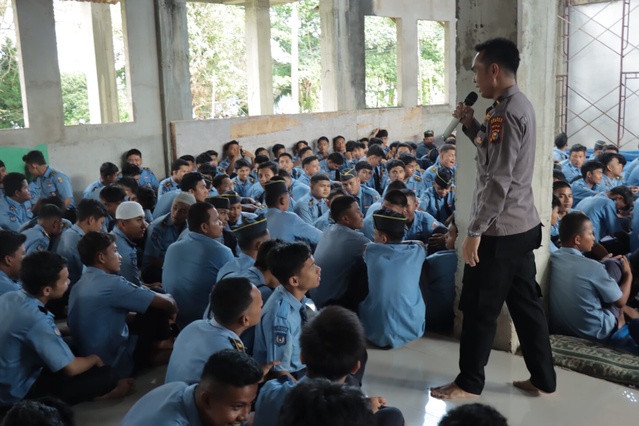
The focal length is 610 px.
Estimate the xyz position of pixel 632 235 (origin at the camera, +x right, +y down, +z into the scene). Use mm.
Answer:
(2475, 175, 4799)

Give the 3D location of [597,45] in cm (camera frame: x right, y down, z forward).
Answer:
(646, -388, 1411)

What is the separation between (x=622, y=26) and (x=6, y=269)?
13.3m

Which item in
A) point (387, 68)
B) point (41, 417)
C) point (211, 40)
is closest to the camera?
point (41, 417)

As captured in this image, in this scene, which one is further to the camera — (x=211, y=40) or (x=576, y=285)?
(x=211, y=40)

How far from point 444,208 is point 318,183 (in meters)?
1.26

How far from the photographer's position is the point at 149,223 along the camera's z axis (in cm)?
557

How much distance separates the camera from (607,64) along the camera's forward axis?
13995mm

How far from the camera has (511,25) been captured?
3.35m

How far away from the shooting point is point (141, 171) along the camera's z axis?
7997mm

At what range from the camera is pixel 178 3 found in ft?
29.4

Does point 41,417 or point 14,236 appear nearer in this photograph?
point 41,417

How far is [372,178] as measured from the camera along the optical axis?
7945 millimetres

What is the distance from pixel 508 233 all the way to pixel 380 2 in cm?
1031

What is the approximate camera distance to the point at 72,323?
3.33m

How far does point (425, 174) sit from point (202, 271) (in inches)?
148

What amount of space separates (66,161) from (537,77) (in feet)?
21.1

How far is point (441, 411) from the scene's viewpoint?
295cm

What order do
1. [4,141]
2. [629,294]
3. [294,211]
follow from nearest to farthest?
[629,294] → [294,211] → [4,141]

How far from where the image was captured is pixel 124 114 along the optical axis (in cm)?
1576

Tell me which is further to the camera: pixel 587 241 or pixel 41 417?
pixel 587 241

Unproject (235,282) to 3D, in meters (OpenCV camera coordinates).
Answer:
(-0.35, 0.29, 2.57)

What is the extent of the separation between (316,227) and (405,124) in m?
7.91
